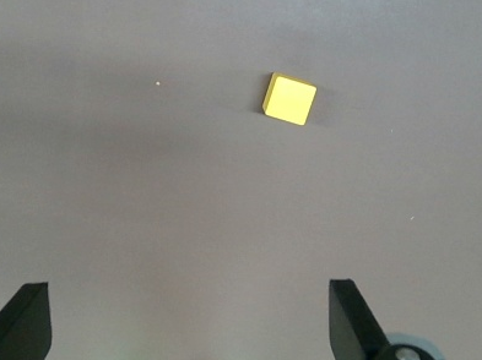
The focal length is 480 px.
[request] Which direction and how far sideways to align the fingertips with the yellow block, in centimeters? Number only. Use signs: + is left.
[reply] -10
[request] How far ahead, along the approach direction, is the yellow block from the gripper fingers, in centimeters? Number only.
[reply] 41
